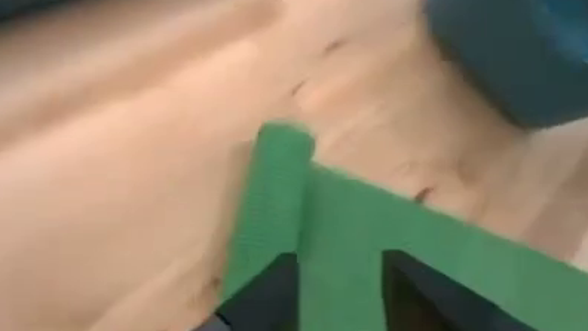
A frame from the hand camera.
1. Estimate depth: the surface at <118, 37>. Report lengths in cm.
The camera is 26.5 cm from the surface at <118, 37>.
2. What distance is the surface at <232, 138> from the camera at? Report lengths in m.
I'd estimate 0.275 m.
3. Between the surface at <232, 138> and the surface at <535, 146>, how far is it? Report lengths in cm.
~25.7 cm
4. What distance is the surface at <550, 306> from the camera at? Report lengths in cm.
Close to 33.8 cm.
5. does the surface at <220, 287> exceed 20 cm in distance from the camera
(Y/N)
Y
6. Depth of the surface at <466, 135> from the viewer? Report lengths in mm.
Around 357 mm.
